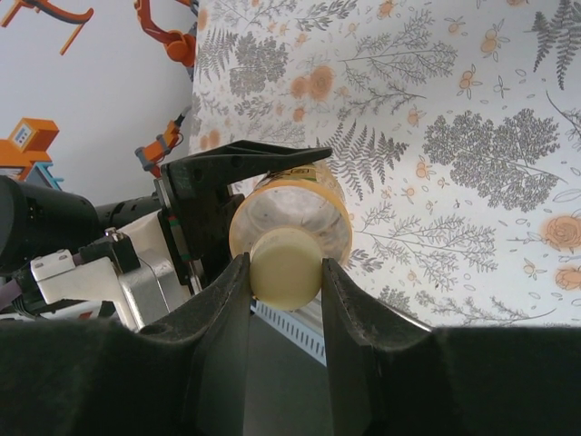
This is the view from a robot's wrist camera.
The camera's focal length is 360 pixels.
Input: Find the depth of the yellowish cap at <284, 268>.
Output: 137 mm.
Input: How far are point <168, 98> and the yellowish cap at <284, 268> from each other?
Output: 754 mm.
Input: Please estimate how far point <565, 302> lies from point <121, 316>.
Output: 341 mm.
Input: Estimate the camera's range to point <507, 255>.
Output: 331 mm.
